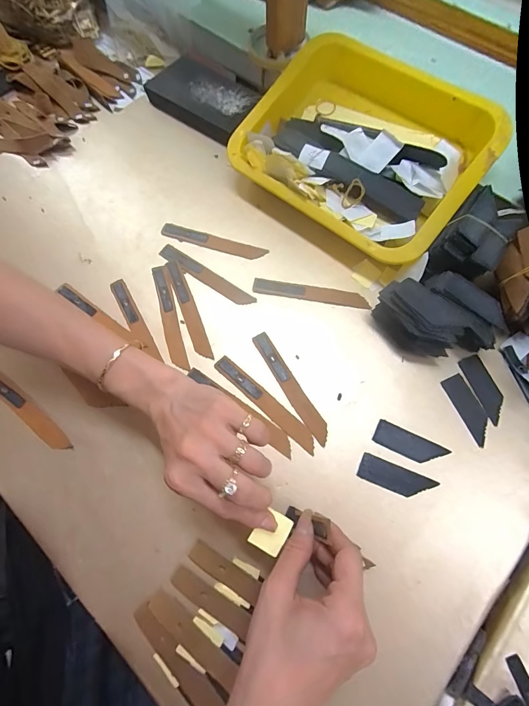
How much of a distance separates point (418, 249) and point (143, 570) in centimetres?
38.7

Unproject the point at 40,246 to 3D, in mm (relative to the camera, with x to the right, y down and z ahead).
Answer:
(-266, -126, 397)

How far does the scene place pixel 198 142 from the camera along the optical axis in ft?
1.441

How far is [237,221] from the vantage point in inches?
15.66

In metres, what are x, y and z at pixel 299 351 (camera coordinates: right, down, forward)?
(0.036, -0.001, 0.342)

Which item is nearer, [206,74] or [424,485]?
[424,485]

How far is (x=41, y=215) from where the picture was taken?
41.0cm

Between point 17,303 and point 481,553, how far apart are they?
0.425m

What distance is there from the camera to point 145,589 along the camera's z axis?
0.904 ft

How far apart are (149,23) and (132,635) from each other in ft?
2.347

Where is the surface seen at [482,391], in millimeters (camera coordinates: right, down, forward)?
(210, 37, 322)

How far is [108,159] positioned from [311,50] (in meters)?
0.280

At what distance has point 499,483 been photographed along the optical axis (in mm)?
294

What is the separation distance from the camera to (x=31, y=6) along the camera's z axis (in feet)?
1.492

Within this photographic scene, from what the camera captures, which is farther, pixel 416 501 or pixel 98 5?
pixel 98 5

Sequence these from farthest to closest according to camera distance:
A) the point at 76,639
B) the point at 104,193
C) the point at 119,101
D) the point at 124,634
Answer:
the point at 119,101, the point at 104,193, the point at 76,639, the point at 124,634

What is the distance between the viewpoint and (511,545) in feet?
0.915

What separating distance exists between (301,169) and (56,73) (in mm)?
390

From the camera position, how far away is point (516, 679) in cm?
24.5

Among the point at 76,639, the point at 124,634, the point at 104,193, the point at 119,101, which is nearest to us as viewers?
the point at 124,634

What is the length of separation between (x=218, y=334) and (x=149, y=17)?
0.468 m

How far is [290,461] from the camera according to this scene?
30.8 cm

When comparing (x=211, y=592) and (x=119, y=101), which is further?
(x=119, y=101)
